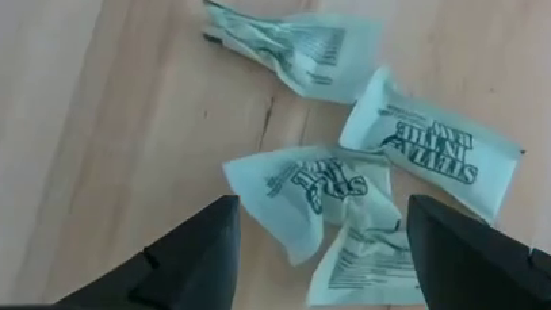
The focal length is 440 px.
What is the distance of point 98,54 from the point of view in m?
0.145

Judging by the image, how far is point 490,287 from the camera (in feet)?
0.237

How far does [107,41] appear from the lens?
0.145 metres

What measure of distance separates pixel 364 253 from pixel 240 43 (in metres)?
0.077

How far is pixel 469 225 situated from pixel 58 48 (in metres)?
0.133

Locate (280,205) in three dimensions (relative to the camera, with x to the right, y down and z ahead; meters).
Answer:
(0.002, 0.014, 0.126)

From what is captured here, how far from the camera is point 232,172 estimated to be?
124 millimetres

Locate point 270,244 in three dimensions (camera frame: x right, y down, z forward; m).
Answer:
(-0.002, 0.028, 0.140)

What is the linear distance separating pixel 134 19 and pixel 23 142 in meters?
0.053

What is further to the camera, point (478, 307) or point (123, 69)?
point (123, 69)

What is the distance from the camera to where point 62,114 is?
5.58 inches

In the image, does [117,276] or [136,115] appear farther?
[136,115]

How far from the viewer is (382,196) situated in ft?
0.459

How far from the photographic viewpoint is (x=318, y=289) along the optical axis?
136 mm

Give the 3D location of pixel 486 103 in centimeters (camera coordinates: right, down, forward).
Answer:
(7.4, -1.8, 15.1)

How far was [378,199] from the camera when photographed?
0.139m

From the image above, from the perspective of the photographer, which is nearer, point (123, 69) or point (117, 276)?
point (117, 276)

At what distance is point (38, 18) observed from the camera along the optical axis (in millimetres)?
145

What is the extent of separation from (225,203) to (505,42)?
121 millimetres

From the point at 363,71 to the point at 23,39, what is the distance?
11.1cm
